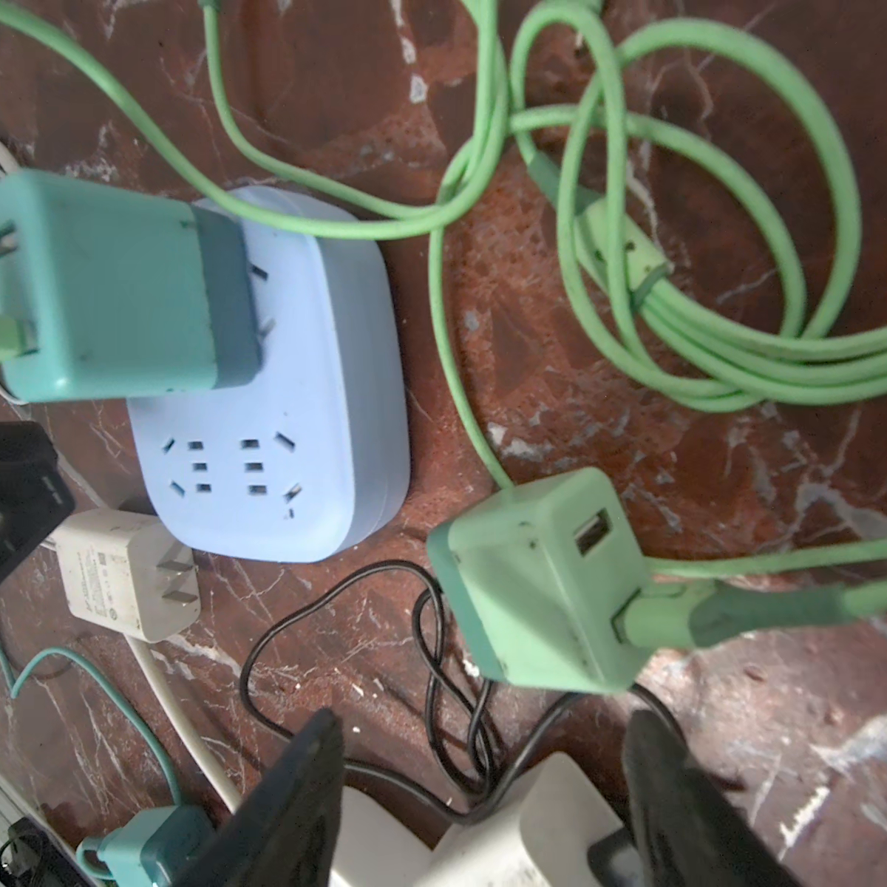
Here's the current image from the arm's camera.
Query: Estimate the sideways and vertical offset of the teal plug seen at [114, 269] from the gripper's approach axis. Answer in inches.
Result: Left 2.9 in, up 2.8 in
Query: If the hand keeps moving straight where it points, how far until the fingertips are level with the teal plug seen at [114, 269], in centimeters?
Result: 4.7 cm
